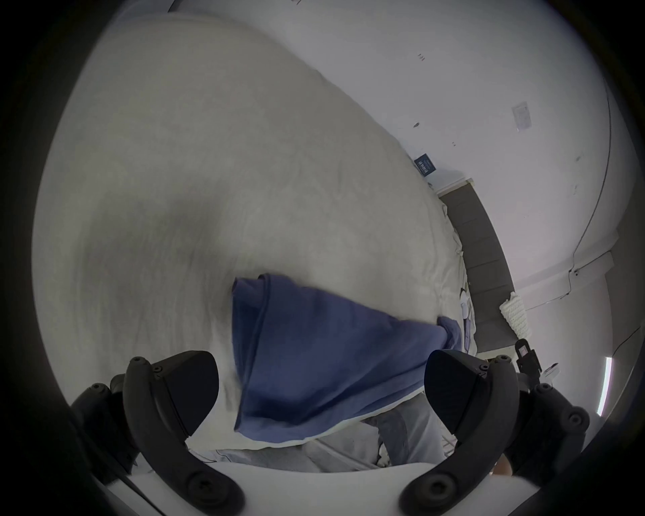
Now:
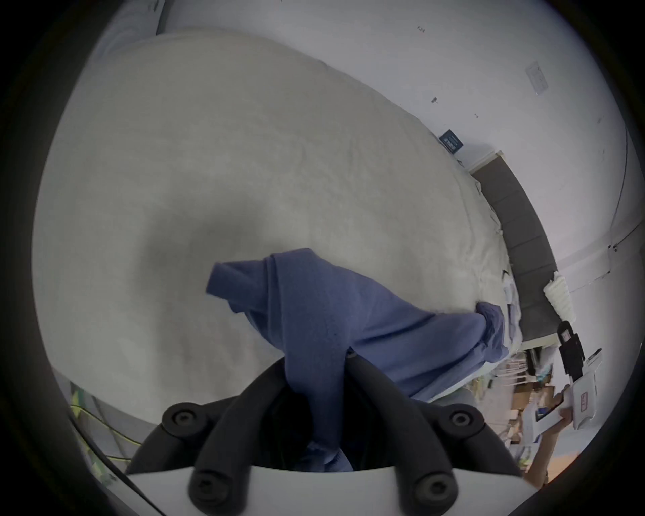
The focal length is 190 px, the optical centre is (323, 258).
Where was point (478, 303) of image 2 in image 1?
[439, 317]
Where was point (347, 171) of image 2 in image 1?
[336, 190]
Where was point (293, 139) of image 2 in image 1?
[291, 151]
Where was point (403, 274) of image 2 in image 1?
[377, 290]
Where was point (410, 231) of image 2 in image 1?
[384, 251]
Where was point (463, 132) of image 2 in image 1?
[438, 157]
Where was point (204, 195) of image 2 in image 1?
[206, 199]
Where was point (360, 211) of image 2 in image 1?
[345, 230]
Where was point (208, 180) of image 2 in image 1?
[211, 183]
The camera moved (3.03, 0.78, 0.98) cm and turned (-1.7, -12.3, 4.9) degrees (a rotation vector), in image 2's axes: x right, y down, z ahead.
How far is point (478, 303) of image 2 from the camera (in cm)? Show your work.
In image 1: (439, 317)
Lens distortion: too large to triangulate
Estimated depth ≈ 34.1 cm
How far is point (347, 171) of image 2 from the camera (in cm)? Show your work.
In image 1: (336, 190)
Lens distortion: too large to triangulate
Estimated depth ≈ 22.2 cm
